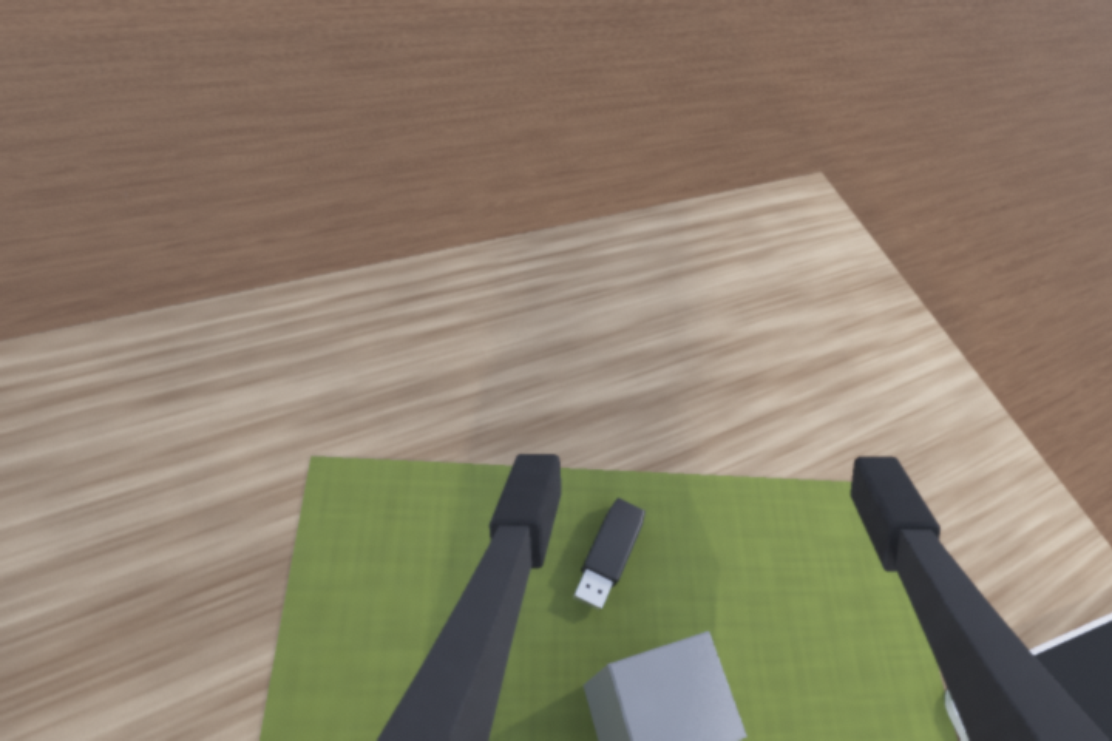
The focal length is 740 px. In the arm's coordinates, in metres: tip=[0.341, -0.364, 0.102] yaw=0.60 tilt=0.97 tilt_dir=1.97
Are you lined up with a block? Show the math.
Block: at (664, 697)
Spot straight below the gripper: (569, 638)
Offset right in the picture ≈ 0.027 m
Offset up in the picture ≈ -0.027 m
Picture right, in the arm's axes = (cos(yaw), sin(yaw)) = (cos(0.60), sin(0.60)) = (0.825, 0.565)
Picture up, in the arm's axes = (-sin(yaw), cos(yaw)) = (-0.565, 0.825)
Move = offset right · picture right + offset up · picture up = 0.027 · (0.825, 0.565) + (-0.027) · (-0.565, 0.825) = (0.038, -0.007) m
New position = tip + move = (0.341, -0.364) + (0.038, -0.007) = (0.379, -0.371) m
Distance to move = √(0.038² + (-0.007)²) = 0.039 m
Lined up (within 0.02 m)? 0.039 ≥ 0.02, so no
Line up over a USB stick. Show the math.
USB stick: at (609, 553)
Spot straight below the gripper: (569, 638)
Offset right in the picture ≈ 0.013 m
Offset up in the picture ≈ 0.033 m
Picture right, in the arm's axes = (cos(yaw), sin(yaw)) = (cos(0.60), sin(0.60)) = (0.825, 0.565)
Picture up, in the arm's axes = (-sin(yaw), cos(yaw)) = (-0.565, 0.825)
Move = offset right · picture right + offset up · picture up = 0.013 · (0.825, 0.565) + 0.033 · (-0.565, 0.825) = (-0.008, 0.035) m
New position = tip + move = (0.341, -0.364) + (-0.008, 0.035) = (0.333, -0.329) m
Distance to move = √((-0.008)² + 0.035²) = 0.036 m
Lined up to begin with (within 0.02 m)? 0.036 ≥ 0.02, so no
